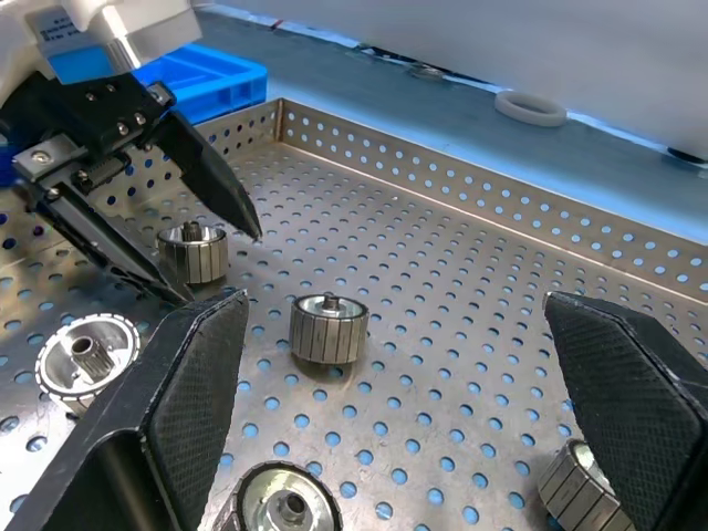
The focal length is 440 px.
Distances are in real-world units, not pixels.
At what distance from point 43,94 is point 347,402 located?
0.18m

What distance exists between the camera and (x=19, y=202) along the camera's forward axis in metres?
0.21

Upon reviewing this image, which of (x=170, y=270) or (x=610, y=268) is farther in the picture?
(x=610, y=268)

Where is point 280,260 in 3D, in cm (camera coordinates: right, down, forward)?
(-3.9, -0.3, 26.8)

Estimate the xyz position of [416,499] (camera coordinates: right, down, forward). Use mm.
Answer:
(28, 91, 166)

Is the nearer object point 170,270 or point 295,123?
point 170,270

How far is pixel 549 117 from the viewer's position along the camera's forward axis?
557 millimetres

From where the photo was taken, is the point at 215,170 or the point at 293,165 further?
the point at 293,165

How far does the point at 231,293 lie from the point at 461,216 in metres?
0.29

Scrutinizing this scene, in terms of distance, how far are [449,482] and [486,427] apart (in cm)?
3.6

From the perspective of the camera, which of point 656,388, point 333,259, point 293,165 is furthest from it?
point 293,165

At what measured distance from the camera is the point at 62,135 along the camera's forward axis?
0.18m

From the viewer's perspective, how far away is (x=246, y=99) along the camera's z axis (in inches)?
13.93

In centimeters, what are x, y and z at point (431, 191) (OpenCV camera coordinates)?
(7.3, -6.2, 36.0)

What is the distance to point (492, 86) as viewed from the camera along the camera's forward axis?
2.097ft

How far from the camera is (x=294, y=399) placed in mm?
193

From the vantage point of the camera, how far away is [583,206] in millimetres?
317

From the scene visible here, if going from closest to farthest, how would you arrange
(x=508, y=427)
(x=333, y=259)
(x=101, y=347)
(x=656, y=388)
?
(x=656, y=388) < (x=101, y=347) < (x=508, y=427) < (x=333, y=259)

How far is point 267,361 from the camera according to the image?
0.21 meters

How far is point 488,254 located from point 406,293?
8.6 cm

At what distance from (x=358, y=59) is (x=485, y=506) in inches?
25.96

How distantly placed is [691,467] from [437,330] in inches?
7.31

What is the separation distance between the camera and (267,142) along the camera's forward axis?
0.39 m
